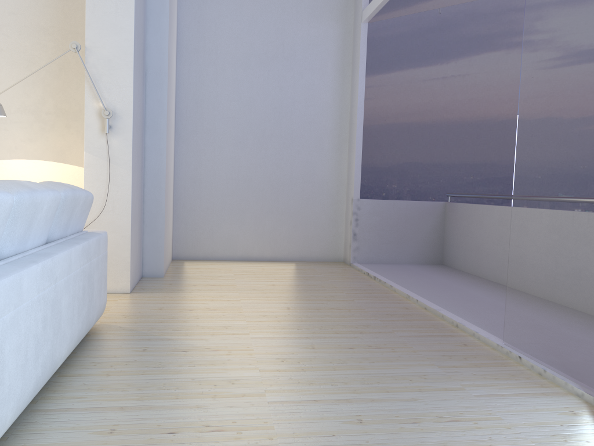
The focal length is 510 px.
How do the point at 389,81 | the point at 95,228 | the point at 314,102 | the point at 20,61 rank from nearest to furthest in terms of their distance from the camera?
the point at 95,228
the point at 20,61
the point at 314,102
the point at 389,81

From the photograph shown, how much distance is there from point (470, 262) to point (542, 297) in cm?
296

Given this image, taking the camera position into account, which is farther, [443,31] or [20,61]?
[443,31]

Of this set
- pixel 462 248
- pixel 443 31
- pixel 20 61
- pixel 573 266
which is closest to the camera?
pixel 573 266

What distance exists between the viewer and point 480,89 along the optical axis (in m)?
8.31

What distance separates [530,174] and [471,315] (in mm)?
1246

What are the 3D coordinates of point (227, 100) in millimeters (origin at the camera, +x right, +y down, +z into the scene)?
(-795, -1407, 5900)

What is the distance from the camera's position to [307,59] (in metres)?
6.02

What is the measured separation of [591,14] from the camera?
2.29 metres

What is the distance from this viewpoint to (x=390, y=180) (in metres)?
9.42

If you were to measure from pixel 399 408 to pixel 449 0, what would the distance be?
8683mm

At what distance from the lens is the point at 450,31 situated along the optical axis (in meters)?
8.61

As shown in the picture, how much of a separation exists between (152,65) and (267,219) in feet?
7.26

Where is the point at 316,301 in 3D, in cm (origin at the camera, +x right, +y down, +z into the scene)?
(15, 61, 401)

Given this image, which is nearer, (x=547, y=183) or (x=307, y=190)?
(x=547, y=183)

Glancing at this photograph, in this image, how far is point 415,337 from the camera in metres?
3.10

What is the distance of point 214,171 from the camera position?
593cm

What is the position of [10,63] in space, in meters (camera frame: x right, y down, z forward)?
(-2.46, -1.37, 4.41)

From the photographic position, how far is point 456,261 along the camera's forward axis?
19.0 ft

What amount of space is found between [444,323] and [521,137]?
1.34 metres

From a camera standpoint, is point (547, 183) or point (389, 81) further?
point (389, 81)

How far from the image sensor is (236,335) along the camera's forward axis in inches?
118

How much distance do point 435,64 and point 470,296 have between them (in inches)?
225
